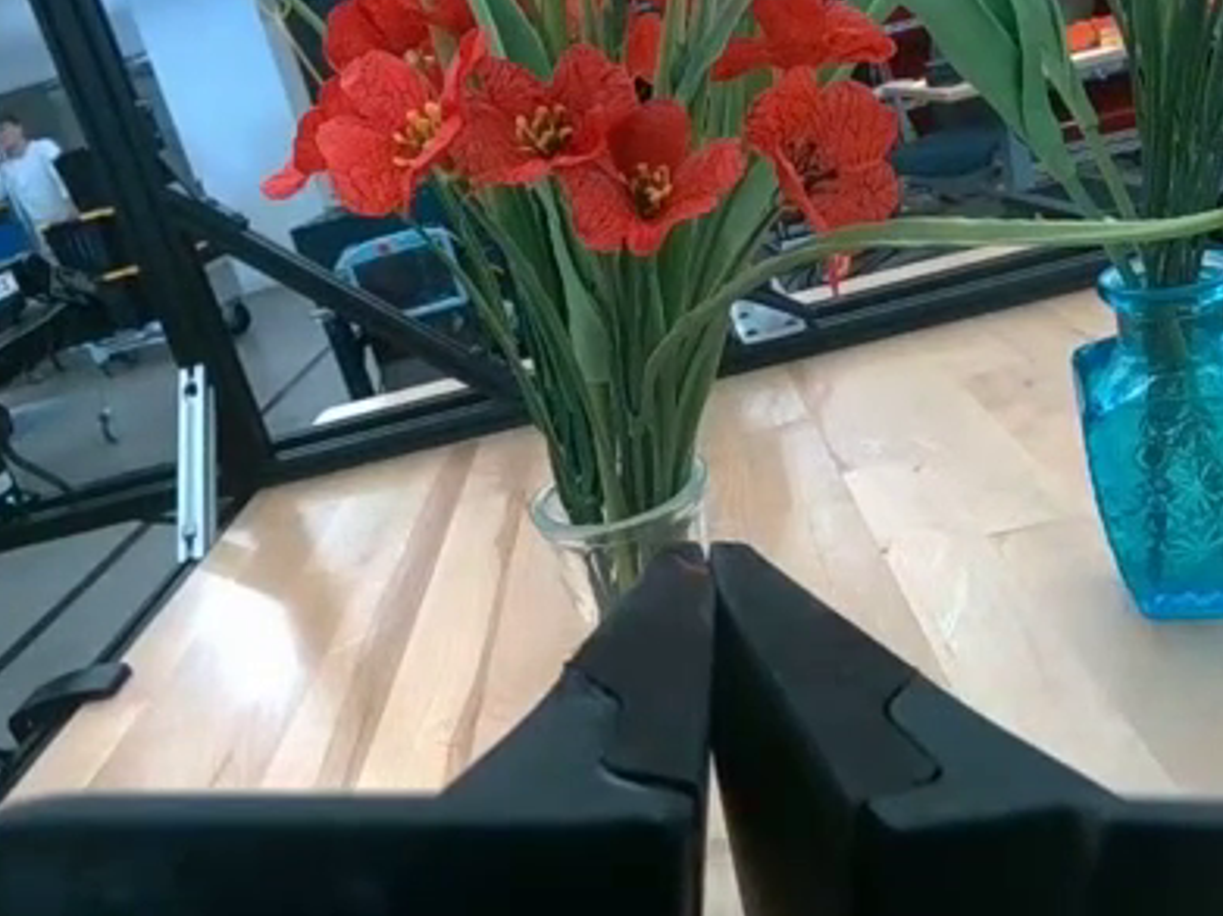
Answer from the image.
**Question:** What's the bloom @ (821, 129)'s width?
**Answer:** about 0.8 in

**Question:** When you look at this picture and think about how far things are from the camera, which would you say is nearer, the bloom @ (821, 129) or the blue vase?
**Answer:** the bloom

